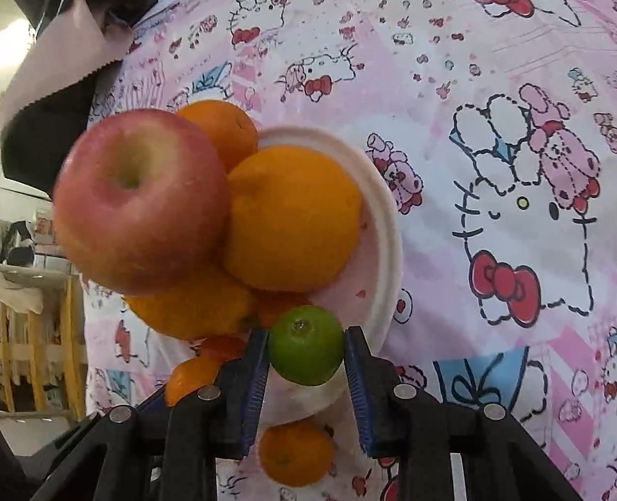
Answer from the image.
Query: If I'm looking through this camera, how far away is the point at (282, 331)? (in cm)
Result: 11.4 cm
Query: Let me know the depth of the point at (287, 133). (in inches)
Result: 7.6 in
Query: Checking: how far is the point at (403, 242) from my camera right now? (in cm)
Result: 16.3 cm
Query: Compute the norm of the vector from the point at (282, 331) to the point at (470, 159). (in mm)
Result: 140 mm
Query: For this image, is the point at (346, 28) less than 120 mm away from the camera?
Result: no
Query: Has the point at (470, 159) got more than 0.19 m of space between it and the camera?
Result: no
